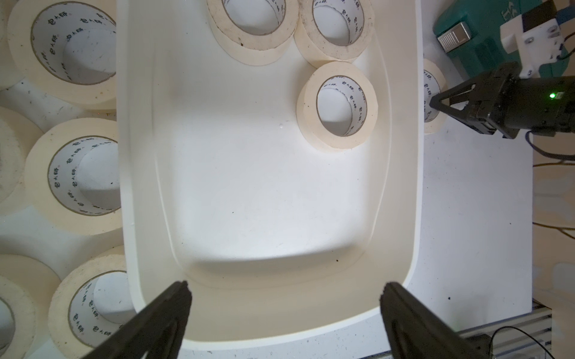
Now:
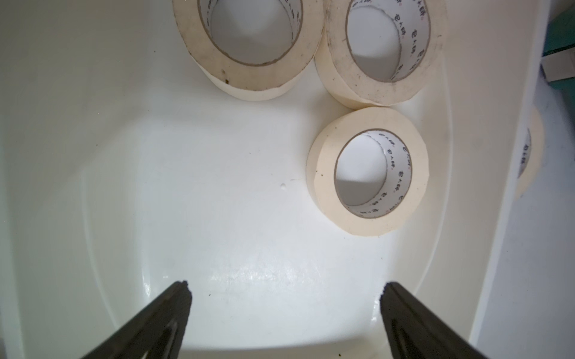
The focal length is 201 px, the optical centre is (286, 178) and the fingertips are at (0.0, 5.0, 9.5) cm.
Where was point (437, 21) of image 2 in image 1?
[367, 10]
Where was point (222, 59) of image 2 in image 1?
[238, 31]
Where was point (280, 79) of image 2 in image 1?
[275, 43]
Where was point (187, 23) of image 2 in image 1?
[215, 9]
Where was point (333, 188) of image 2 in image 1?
[317, 115]
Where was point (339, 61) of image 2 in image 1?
[311, 33]
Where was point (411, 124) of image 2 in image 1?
[362, 73]
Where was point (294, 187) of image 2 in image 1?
[288, 126]
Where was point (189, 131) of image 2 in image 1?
[213, 87]
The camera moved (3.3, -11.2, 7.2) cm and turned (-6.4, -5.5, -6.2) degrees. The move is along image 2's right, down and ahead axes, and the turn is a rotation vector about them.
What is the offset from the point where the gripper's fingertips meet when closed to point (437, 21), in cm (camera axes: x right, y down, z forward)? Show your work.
In image 1: (367, 10)
Lens distortion: small, but non-square pixels can throw off triangulation
Depth ≈ 18.0 cm
Right of the camera ≈ 13.5 cm
Down from the camera ≈ -13.2 cm
Offset = (right, down, depth) − fingertips = (13.5, -13.2, 18.0) − (0.0, 5.0, 9.5) = (13.5, -18.2, 8.5) cm
Would closing now pinch that exact spot? no
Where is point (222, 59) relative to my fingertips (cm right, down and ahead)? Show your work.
In image 1: (238, 31)
Lens distortion: small, but non-square pixels can throw off triangulation
Depth ≈ 15.7 cm
Right of the camera ≈ -5.0 cm
Down from the camera ≈ -8.7 cm
Offset = (right, down, depth) − fingertips = (-5.0, -8.7, 15.7) − (0.0, 5.0, 9.5) = (-5.0, -13.7, 6.2) cm
Would closing now pinch that exact spot? no
